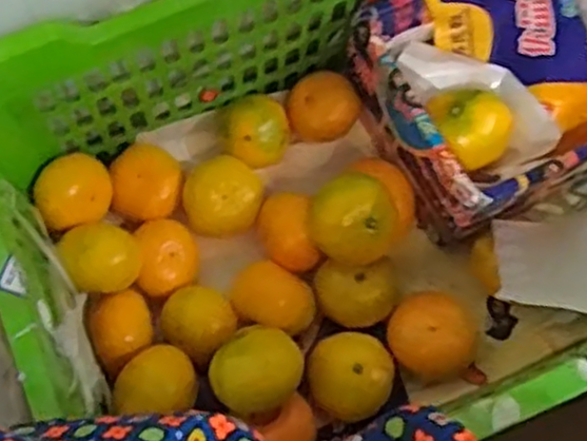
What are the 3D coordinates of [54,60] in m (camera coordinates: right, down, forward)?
(-0.149, -0.100, 0.457)

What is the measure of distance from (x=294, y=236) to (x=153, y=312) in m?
0.122

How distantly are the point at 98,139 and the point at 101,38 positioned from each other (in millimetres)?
152

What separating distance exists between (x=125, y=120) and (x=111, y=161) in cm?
4.9

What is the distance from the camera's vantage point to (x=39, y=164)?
564mm

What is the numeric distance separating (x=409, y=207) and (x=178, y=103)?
0.193m

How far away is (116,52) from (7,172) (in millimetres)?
129

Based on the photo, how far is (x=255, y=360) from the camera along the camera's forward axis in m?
0.512

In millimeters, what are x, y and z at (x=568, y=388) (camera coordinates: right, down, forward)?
(138, 83, 411)

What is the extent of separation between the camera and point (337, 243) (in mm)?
547

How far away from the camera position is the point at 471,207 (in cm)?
51.3

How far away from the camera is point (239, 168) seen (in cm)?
58.1

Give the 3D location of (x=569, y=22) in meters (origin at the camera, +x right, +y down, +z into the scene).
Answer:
(0.198, -0.144, 0.561)

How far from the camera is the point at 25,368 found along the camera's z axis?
408 mm

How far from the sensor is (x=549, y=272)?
0.530m

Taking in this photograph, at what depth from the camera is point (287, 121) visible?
0.613 metres

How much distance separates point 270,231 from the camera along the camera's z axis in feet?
1.918
